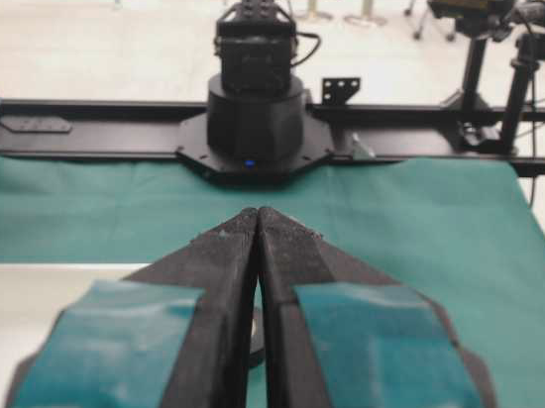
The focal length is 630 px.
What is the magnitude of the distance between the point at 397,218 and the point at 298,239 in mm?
639

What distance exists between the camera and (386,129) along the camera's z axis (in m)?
0.949

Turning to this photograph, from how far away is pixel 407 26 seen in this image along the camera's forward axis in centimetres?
393.7

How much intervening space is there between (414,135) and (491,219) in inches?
9.27

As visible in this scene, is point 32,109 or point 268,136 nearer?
point 268,136

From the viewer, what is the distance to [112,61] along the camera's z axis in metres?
3.265

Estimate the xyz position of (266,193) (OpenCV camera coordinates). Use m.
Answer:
(-0.007, -0.013, 0.759)

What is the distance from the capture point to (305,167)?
0.788m

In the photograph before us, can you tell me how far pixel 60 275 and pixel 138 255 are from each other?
1.782 feet

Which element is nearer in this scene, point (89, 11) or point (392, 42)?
point (392, 42)

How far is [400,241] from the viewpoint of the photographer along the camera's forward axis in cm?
14.8

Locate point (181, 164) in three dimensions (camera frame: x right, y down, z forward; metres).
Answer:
(-0.116, -0.050, 0.808)

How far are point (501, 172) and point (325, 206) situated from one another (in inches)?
9.53

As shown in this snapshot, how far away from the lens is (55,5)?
14.010 feet

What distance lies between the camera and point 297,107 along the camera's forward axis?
0.797 m

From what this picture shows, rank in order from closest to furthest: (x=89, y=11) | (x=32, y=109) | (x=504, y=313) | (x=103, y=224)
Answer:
(x=504, y=313) < (x=103, y=224) < (x=32, y=109) < (x=89, y=11)

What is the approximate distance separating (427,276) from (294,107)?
671 mm

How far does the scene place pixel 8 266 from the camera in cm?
11.5

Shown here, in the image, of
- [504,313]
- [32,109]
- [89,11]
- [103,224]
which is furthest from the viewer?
[89,11]

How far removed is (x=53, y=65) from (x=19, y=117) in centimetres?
244.6

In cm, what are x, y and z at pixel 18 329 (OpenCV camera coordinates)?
(-4.1, 2.0, 10.1)

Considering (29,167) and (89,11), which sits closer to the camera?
(29,167)

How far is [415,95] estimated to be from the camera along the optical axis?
2899mm
